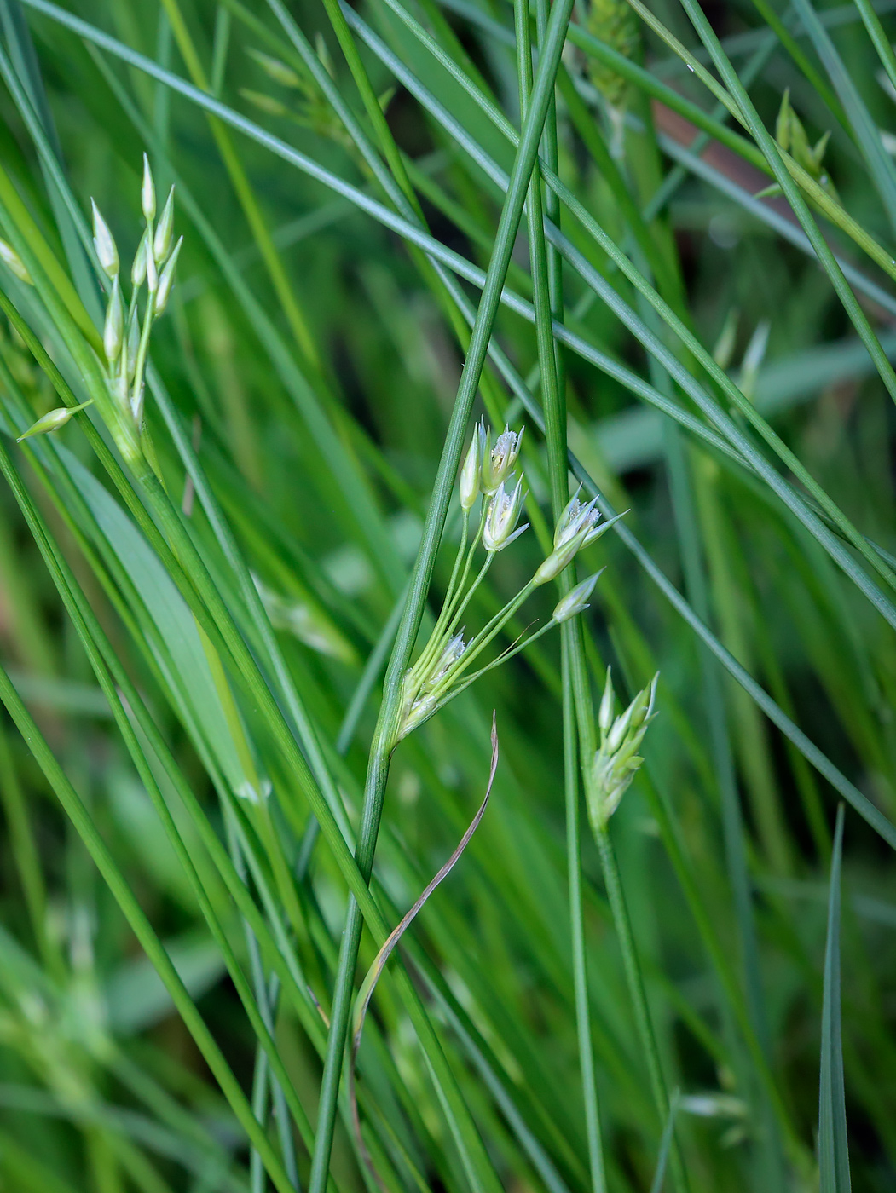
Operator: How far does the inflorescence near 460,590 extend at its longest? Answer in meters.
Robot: Roughly 0.022 m at its longest.
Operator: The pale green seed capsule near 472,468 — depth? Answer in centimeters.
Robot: Maybe 7.2 cm.
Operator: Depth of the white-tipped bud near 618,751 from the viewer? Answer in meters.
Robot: 0.076 m, roughly.
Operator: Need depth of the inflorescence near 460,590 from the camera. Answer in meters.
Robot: The inflorescence near 460,590 sits about 0.065 m away.
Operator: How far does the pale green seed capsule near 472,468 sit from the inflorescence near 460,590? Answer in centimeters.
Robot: About 1.0 cm.
